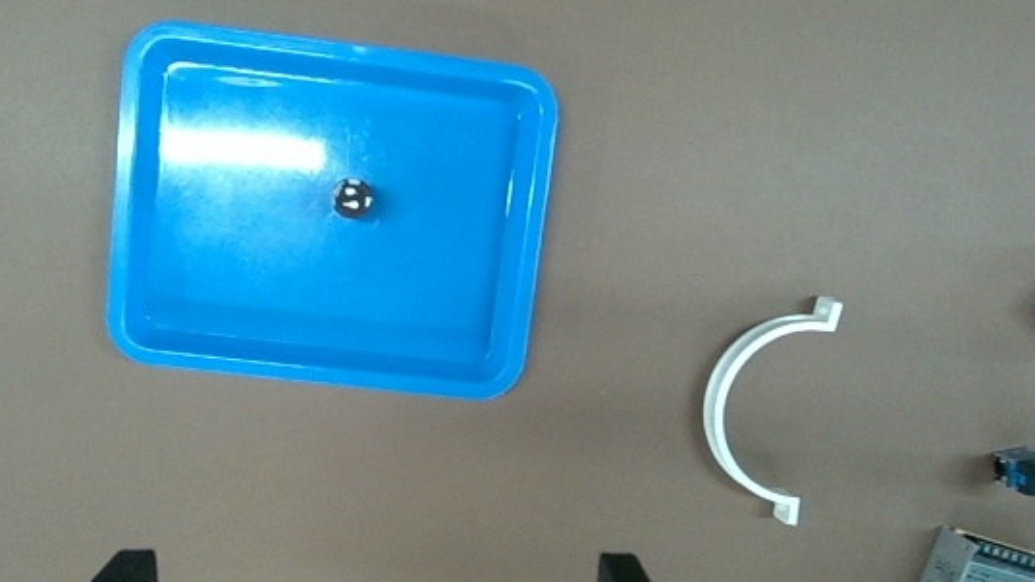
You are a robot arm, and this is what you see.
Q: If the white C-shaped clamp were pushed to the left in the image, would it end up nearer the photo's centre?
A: yes
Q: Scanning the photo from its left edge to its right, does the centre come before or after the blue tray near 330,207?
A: after
